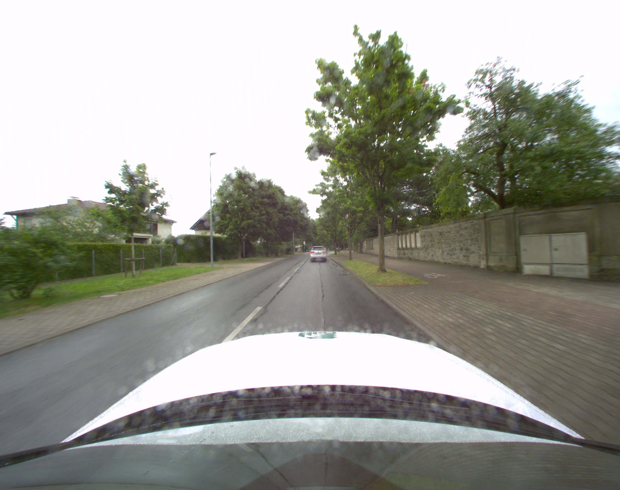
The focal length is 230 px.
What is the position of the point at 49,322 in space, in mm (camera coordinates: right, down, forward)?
(-5455, 1612, 4778)

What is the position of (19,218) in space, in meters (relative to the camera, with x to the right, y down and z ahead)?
(-33.03, -2.74, 25.99)

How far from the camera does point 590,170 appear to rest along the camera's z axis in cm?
718

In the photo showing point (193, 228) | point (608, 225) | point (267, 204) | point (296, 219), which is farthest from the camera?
point (193, 228)

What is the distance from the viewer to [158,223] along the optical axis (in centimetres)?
1313

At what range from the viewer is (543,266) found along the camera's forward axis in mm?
7986

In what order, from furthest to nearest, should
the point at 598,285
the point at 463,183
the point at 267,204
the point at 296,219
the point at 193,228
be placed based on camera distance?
the point at 193,228 → the point at 296,219 → the point at 267,204 → the point at 463,183 → the point at 598,285

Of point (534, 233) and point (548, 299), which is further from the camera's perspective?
point (534, 233)

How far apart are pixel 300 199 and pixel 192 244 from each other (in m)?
33.0

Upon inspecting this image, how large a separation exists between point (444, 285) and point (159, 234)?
37365mm

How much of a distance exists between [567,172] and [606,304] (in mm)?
5048

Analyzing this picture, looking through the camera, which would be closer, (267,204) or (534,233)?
(534,233)

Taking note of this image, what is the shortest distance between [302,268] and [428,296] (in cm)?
1153

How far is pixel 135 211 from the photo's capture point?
1170 centimetres

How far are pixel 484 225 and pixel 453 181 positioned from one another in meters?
3.24

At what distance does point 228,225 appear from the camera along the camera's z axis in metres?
24.8

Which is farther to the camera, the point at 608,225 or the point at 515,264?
the point at 515,264

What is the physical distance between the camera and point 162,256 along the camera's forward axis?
19881 millimetres

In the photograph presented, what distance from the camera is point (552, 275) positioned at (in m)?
7.82

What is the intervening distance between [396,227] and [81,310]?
3098cm

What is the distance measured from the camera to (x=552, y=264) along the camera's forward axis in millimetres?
7806

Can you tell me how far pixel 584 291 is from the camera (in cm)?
557

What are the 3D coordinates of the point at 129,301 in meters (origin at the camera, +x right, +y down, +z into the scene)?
(-5.32, 1.65, 6.68)
